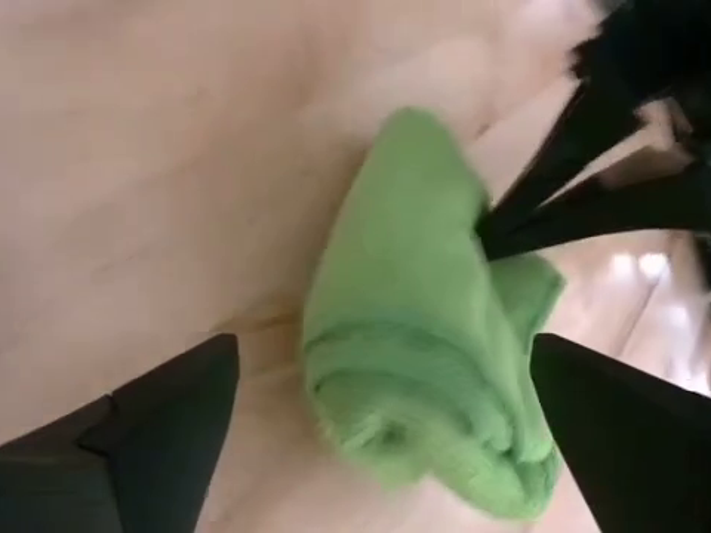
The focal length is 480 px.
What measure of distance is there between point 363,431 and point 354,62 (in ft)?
0.45

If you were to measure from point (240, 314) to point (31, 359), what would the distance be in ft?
0.18

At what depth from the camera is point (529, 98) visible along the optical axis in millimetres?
275

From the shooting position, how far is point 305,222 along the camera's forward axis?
0.17m

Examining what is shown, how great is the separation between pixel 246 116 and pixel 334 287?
2.51 inches

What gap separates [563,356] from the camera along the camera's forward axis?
0.10 m

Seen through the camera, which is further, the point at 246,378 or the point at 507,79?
the point at 507,79

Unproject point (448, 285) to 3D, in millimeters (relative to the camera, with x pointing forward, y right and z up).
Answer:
(144, 27, -6)

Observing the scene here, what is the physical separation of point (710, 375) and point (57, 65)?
1.848 ft

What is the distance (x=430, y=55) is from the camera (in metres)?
0.22

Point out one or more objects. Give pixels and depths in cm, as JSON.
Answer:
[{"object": "towel", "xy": [418, 356], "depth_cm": 13.5}]

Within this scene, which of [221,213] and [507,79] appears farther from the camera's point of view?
[507,79]

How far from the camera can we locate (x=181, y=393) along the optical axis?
76mm

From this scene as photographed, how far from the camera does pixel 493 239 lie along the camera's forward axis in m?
0.18

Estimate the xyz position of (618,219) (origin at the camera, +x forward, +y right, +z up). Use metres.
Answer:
(0.156, 0.085, 0.015)

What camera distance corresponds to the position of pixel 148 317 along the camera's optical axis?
0.13 m

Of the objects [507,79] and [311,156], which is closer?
[311,156]

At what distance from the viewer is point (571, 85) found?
12.33 inches
